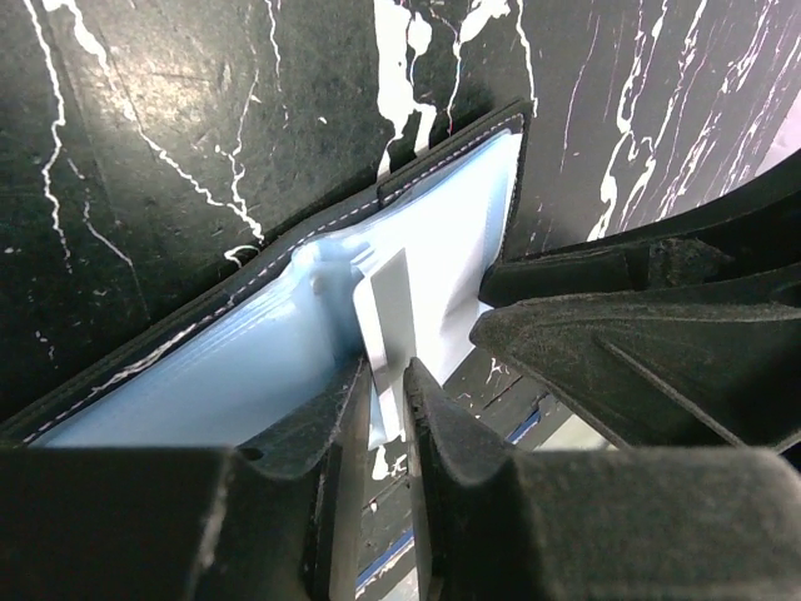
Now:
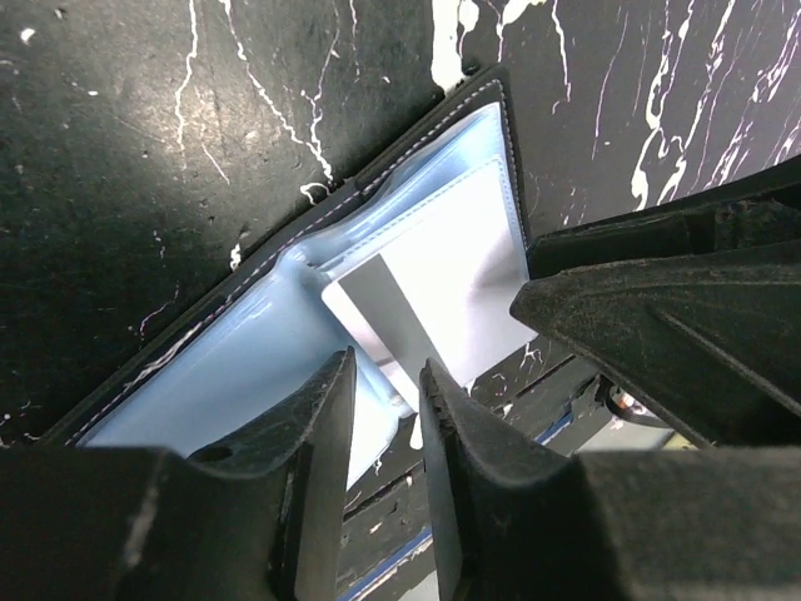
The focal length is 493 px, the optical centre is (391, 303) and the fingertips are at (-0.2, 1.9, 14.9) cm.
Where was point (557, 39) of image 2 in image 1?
[522, 52]
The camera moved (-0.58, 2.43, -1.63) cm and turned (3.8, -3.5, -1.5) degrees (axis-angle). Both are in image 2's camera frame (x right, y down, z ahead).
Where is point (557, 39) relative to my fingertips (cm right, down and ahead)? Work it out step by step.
In image 1: (522, 52)
Lens distortion: small
Corrected for the turn = (522, 52) rotated by (-3.8, 3.5, 1.5) degrees = (556, 92)
Shift in y = 92 − 39 = 53 px
Pixels from centre = 92 − 303 = -211 px
Depth = (focal length × move down − pixels from centre × move ahead) ÷ shift = (493 × 2.43 − (-211) × (-1.63)) ÷ 53 = (1197.99 − 343.93) ÷ 53 = 854.06 ÷ 53 = 16.1 cm
Right of the camera = (x − centre x) × depth ÷ focal length = (557 − 391) × 16.1 ÷ 493 = 5.4 cm
Down from the camera = (y − centre y) × depth ÷ focal length = (39 − 303) × 16.1 ÷ 493 = -8.6 cm
From the fingertips = (right, down, depth) − fingertips = (5.4, -8.6, 16.1) − (-0.2, 1.9, 14.9) = (5.6, -10.5, 1.2) cm
Between the fingers? no
